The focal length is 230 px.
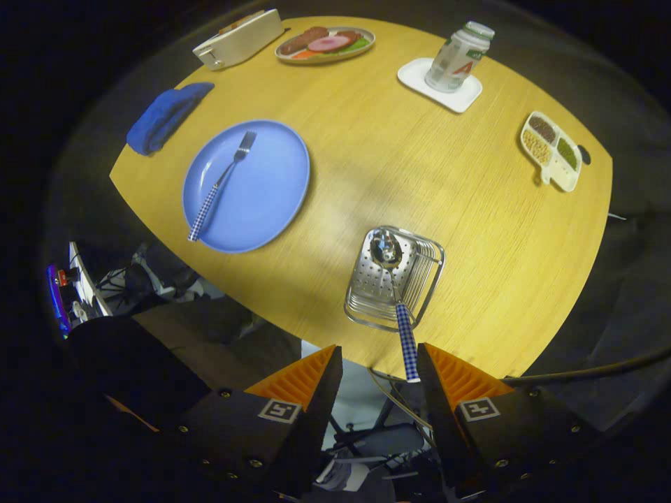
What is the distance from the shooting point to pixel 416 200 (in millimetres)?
280

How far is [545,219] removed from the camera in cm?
25.0

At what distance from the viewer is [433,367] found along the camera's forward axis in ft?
0.32

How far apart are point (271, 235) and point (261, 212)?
0.05 metres

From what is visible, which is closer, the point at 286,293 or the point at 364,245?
the point at 364,245

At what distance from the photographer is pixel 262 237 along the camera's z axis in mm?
297

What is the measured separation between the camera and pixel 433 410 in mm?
69

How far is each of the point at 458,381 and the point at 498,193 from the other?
12.06 inches

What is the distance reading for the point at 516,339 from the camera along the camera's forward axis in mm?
272

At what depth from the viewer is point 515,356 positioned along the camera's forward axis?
10.78 inches

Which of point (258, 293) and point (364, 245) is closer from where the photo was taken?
point (364, 245)

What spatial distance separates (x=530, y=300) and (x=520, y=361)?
150 millimetres

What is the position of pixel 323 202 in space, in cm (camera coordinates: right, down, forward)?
(-1.8, -7.3, 29.8)

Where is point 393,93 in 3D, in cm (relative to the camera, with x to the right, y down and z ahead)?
(7.2, -28.6, 26.9)

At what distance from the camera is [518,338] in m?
0.27

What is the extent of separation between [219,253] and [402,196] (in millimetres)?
285
